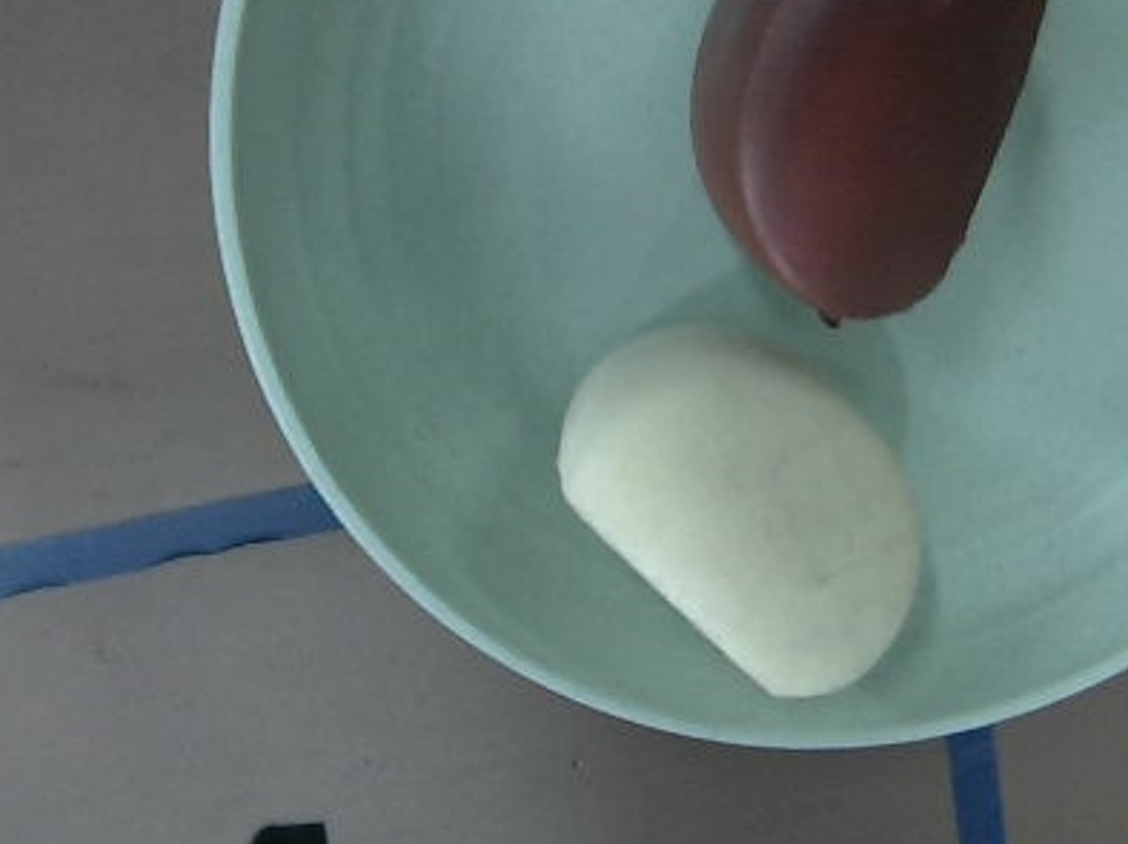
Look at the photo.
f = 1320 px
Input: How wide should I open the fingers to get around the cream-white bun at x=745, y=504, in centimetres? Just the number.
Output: 4.2
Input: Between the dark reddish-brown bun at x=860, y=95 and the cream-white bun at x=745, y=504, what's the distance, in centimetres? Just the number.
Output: 6.3
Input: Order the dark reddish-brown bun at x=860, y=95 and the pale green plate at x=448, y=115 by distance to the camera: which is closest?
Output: dark reddish-brown bun
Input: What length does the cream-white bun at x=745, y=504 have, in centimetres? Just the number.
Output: 6.4
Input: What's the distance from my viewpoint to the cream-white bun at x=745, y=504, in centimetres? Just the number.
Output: 20.1
